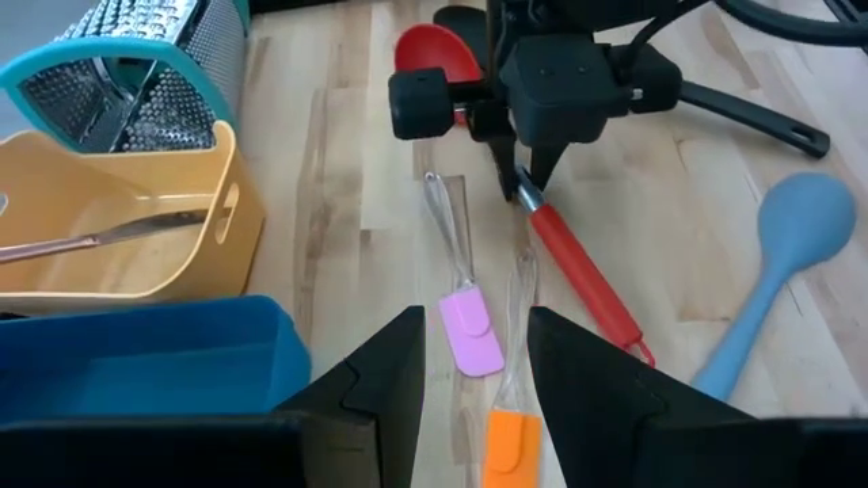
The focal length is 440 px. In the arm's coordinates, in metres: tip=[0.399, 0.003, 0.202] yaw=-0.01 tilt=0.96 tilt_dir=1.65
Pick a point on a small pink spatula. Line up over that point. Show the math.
Small pink spatula: at (471, 332)
Where the gripper would land: (495, 456)
Error right in the picture: about -0.011 m
Error up in the picture: about 0.077 m
Picture right, in the arm's axes = (cos(yaw), sin(yaw)) = (cos(-0.01), sin(-0.01)) = (1.000, -0.010)
Picture up, in the arm's axes = (-sin(yaw), cos(yaw)) = (0.010, 1.000)
Move = error right * picture right + error up * picture up = -0.011 * (1.000, -0.010) + 0.077 * (0.010, 1.000) = (-0.010, 0.077) m
New position = tip + move = (0.399, 0.003) + (-0.010, 0.077) = (0.389, 0.080) m
Distance to move = sqrt((-0.010)^2 + 0.077^2) = 0.078 m
Already lined up (within 0.02 m)? 0.078 >= 0.02, so no
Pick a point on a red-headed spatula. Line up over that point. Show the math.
Red-headed spatula: at (577, 265)
Where the gripper would land: (495, 456)
Error right in the picture: about 0.065 m
Error up in the picture: about 0.115 m
Picture right, in the arm's axes = (cos(yaw), sin(yaw)) = (cos(-0.01), sin(-0.01)) = (1.000, -0.010)
Picture up, in the arm's axes = (-sin(yaw), cos(yaw)) = (0.010, 1.000)
Move = error right * picture right + error up * picture up = 0.065 * (1.000, -0.010) + 0.115 * (0.010, 1.000) = (0.066, 0.114) m
New position = tip + move = (0.399, 0.003) + (0.066, 0.114) = (0.465, 0.117) m
Distance to move = sqrt(0.066^2 + 0.114^2) = 0.132 m
Already lined up (within 0.02 m)? 0.132 >= 0.02, so no
